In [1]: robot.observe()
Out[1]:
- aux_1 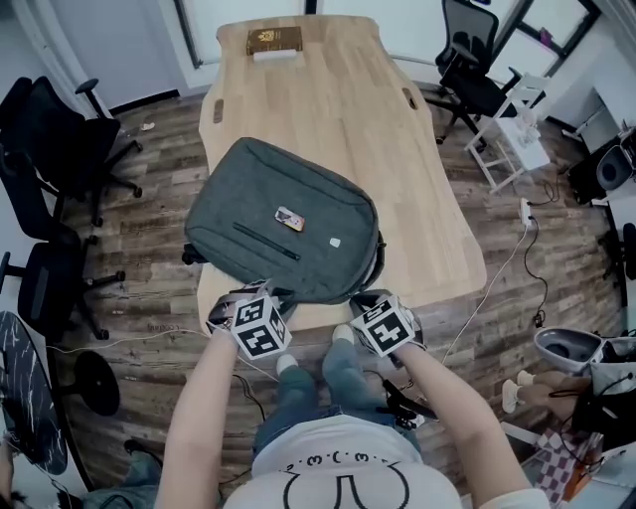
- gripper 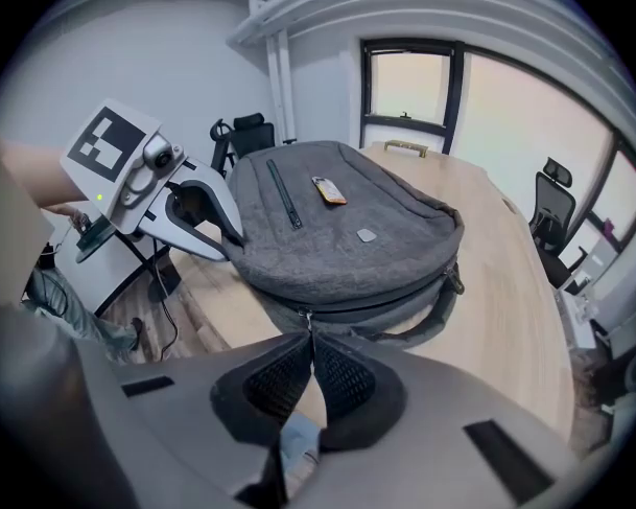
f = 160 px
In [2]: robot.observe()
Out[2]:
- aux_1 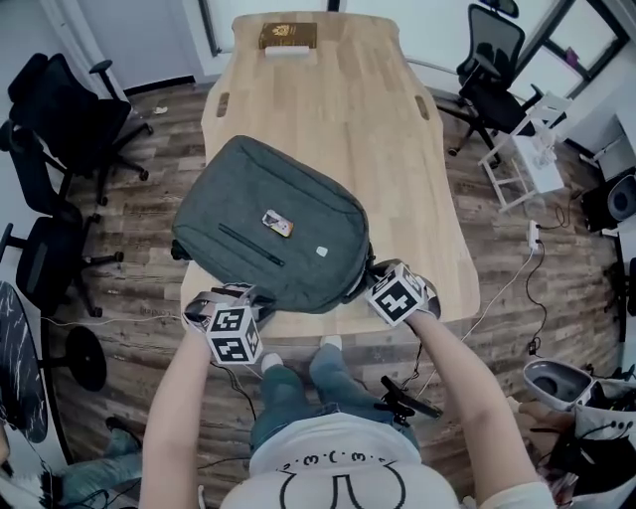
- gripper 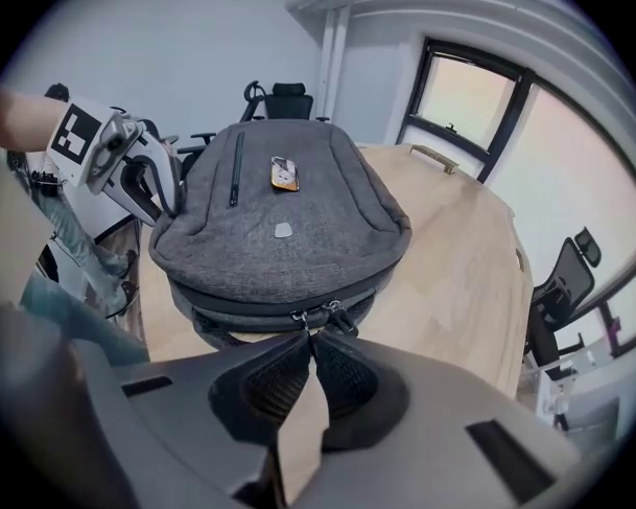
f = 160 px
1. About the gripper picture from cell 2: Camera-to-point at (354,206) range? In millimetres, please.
About 200 mm.
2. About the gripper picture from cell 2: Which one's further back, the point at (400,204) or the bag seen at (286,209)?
The point at (400,204).
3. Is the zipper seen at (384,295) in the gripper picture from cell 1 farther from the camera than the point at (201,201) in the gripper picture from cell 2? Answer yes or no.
No.
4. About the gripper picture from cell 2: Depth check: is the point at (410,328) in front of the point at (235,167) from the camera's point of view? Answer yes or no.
Yes.
